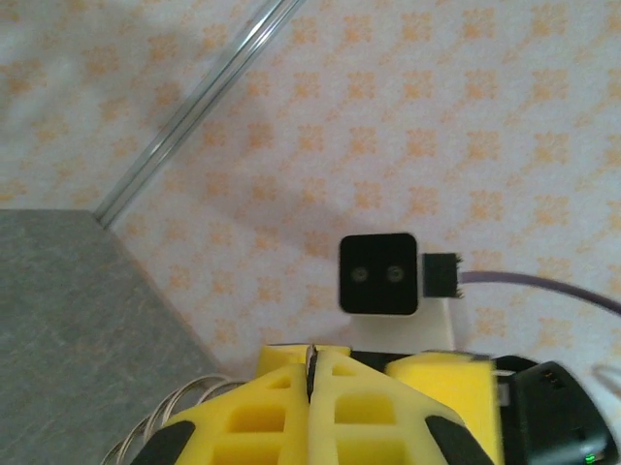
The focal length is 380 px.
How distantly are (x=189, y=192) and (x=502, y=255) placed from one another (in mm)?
568

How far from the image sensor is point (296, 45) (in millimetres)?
679

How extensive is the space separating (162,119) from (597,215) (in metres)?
0.738

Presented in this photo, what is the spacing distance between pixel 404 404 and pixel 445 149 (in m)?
0.612

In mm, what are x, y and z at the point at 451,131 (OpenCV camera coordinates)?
(236, -165, 614)

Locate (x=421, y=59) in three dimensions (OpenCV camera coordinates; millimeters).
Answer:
(190, -286, 623)

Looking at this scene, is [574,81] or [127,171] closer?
[574,81]

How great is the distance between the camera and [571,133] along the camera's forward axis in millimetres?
568

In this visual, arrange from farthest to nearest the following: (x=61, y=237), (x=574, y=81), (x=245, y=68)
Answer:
(x=245, y=68) > (x=61, y=237) > (x=574, y=81)

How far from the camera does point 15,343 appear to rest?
17.75 inches

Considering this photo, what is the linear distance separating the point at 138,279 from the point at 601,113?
80.4cm

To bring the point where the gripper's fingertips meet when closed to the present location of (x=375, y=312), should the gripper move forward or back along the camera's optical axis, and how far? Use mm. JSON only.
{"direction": "forward", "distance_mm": 97}

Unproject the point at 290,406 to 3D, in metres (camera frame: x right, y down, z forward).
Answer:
(-0.003, 0.031, 0.069)

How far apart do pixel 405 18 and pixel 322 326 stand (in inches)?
21.33

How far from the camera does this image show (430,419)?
62 millimetres

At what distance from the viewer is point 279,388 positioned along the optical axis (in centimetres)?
7.6

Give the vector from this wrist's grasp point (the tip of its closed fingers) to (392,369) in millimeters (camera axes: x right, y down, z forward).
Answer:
(23, 4, 14)

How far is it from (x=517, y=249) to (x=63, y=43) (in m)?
0.693

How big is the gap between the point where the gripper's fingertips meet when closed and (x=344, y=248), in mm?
115

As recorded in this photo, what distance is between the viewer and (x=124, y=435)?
1.535 ft

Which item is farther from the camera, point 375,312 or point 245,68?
point 245,68

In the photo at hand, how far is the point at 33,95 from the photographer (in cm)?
48.5

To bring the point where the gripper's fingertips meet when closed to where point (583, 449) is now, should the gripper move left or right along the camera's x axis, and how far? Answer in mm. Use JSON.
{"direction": "right", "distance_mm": 140}

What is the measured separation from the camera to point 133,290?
673 millimetres

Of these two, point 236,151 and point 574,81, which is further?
point 236,151

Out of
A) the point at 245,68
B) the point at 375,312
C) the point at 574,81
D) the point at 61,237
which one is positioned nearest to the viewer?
the point at 375,312

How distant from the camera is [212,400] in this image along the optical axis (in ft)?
0.234
